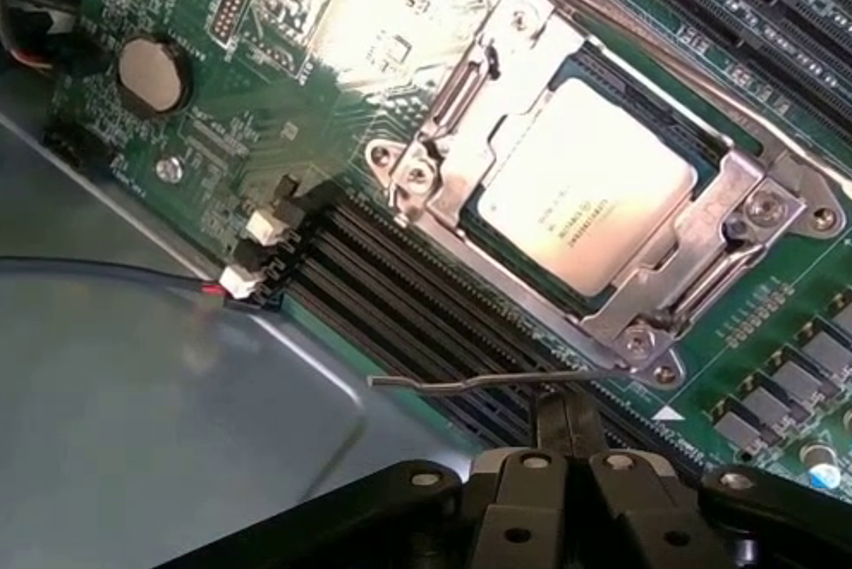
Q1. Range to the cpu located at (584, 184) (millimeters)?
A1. Maybe 158 millimeters.

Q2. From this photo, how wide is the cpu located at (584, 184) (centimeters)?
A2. About 3.8 centimeters across.

